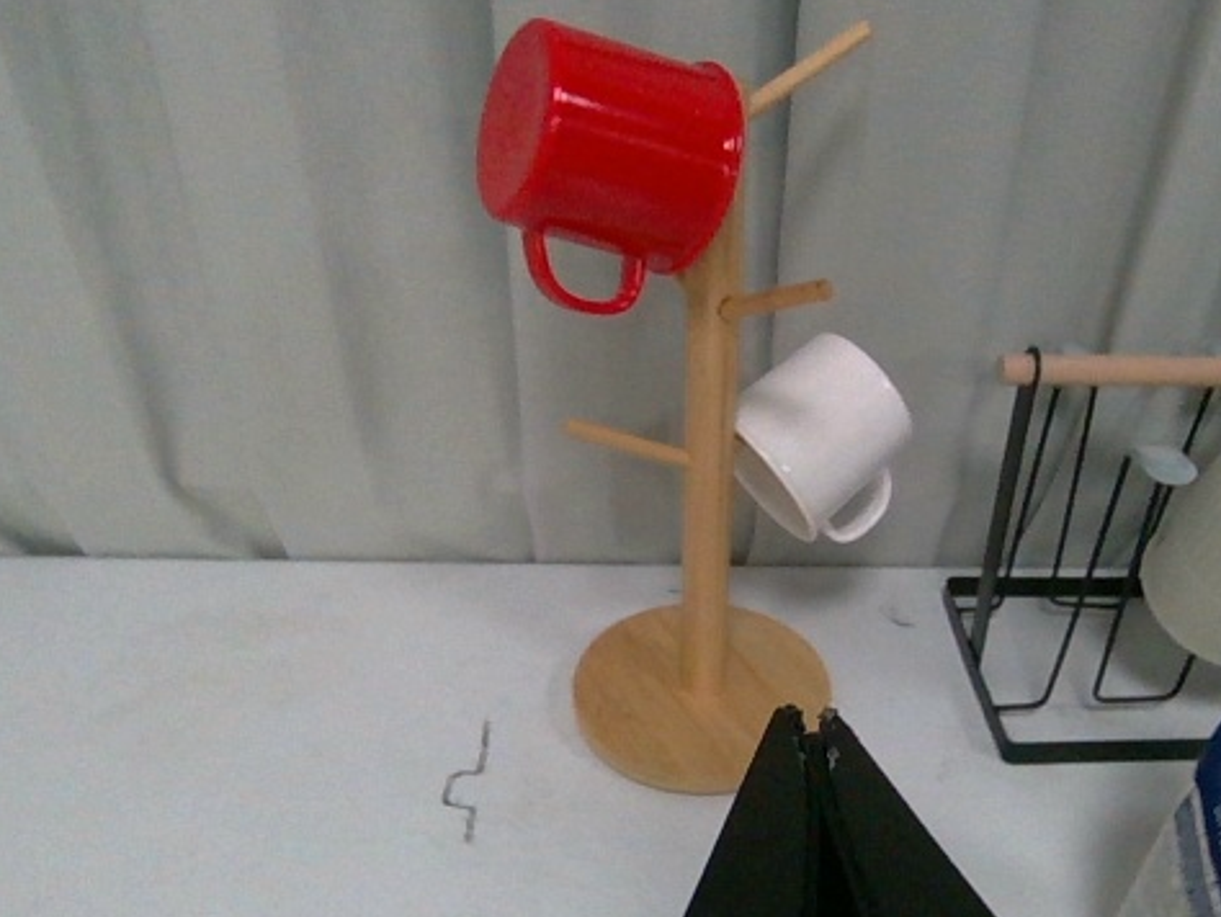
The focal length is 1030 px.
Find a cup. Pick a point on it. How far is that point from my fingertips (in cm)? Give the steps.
Where the fingertips would meet: pixel (782, 716), depth ≈ 10.2 cm
Cup: pixel (823, 426), depth ≈ 43.3 cm
Ahead = object depth − fingertip depth = 43.3 − 10.2 = 33.1 cm
Right of the fingertips ≈ 4.6 cm
Down from the fingertips ≈ -5.2 cm
Straight-line distance = √(ahead² + right² + down²) = √(33.1² + 4.6² + (-5.2)²) = 33.8 cm
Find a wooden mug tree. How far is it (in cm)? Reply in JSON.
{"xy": [678, 689], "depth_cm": 49.8}
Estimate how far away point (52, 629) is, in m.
0.552
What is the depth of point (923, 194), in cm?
45.2
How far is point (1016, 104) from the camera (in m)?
0.431
